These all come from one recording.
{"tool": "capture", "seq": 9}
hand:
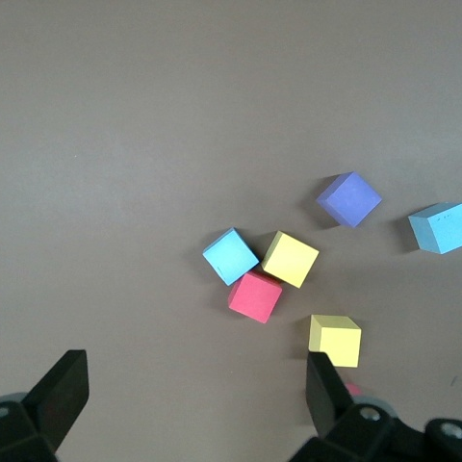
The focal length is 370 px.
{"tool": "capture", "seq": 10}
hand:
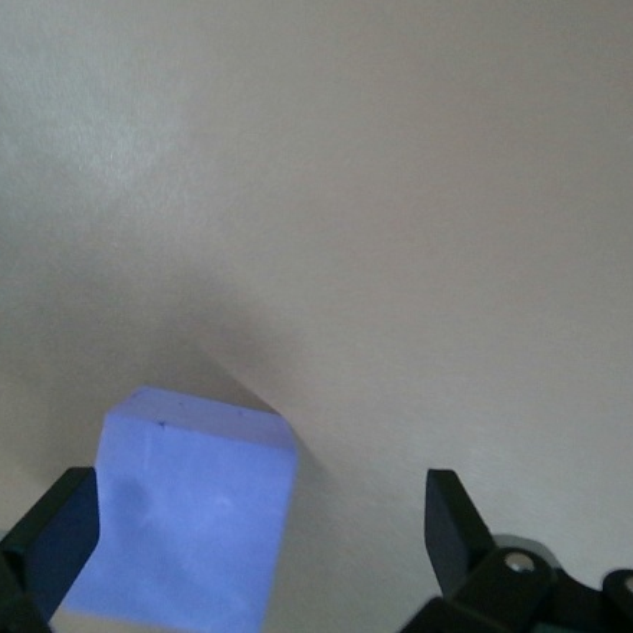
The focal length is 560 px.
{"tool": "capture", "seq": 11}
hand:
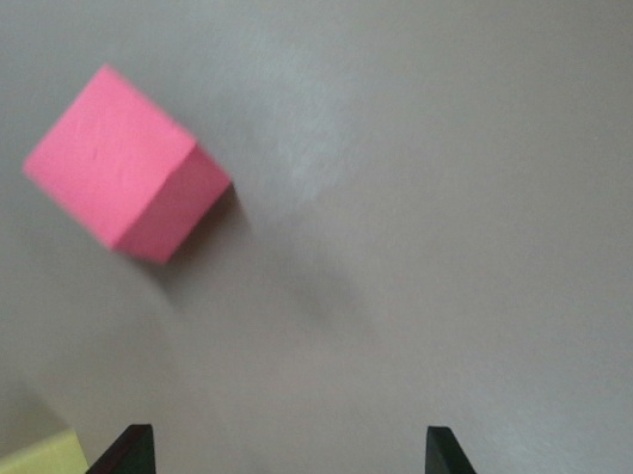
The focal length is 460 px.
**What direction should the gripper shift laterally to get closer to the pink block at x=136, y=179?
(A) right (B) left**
B

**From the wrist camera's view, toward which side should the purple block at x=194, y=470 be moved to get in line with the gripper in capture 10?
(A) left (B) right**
B

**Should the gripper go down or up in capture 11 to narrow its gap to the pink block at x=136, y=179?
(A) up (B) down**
A

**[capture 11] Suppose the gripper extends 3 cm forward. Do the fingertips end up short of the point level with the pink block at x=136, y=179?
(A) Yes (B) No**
A

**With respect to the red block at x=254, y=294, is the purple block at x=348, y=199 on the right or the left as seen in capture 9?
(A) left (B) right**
B

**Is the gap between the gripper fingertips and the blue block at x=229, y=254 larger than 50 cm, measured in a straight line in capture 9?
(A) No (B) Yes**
A

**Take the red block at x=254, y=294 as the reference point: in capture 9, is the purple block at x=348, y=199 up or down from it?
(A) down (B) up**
B

